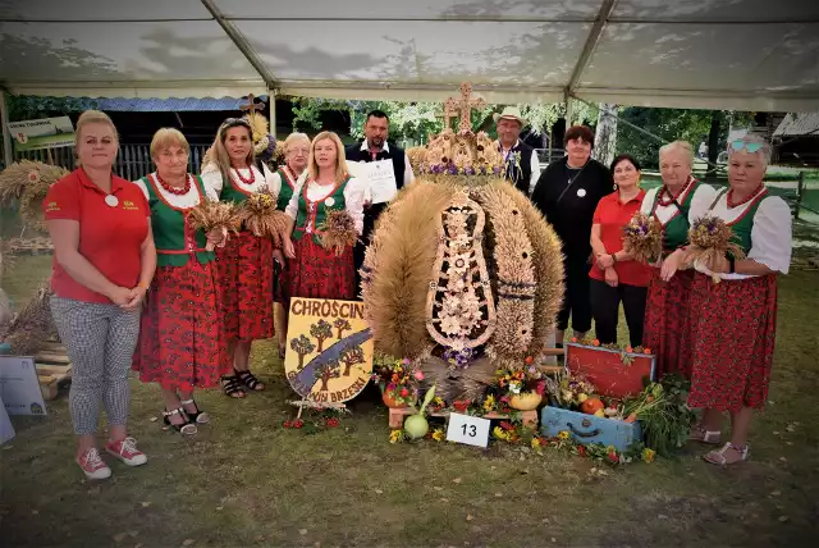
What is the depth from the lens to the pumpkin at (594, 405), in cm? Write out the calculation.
Edge pixels: (580, 405), (604, 405)
Real size parallel to the image plane ≈ 15.6 cm
Size in pixels = 604 − 580 = 24 px
Focal length ≈ 570 px
Depth = focal length × real size / size in pixels = 570 × 15.6 / 24 = 370.5 cm
